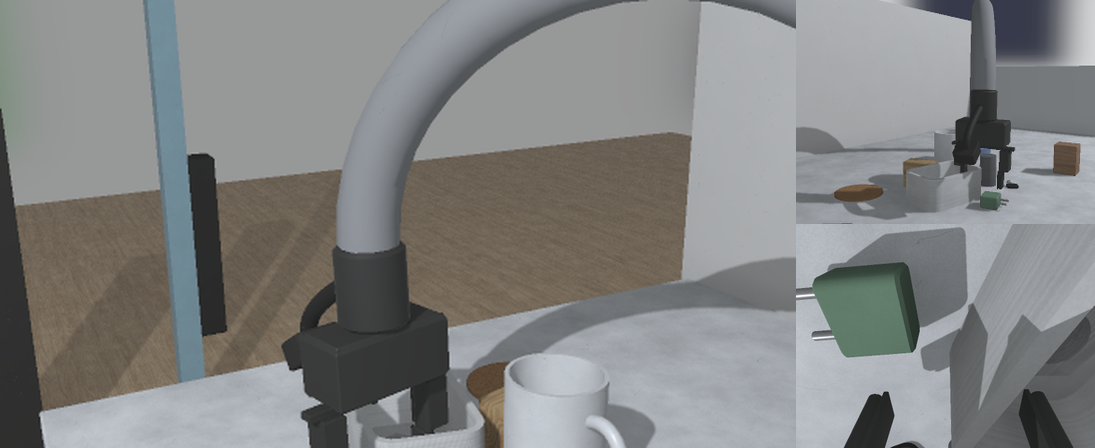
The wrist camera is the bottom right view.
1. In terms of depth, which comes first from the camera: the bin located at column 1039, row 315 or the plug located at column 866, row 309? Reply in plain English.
Looking at the bin located at column 1039, row 315 and the plug located at column 866, row 309, the camera sits closer to the bin.
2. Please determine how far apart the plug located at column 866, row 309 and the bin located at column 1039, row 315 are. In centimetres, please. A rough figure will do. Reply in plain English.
The estimated distance from the bin located at column 1039, row 315 to the plug located at column 866, row 309 is 6 cm.
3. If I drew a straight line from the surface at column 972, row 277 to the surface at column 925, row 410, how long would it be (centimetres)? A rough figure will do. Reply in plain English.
The estimated distance from the surface at column 925, row 410 to the surface at column 972, row 277 is 9 cm.
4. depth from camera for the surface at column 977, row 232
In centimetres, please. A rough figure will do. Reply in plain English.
From the viewpoint of this photo, the surface at column 977, row 232 is 8 cm away.
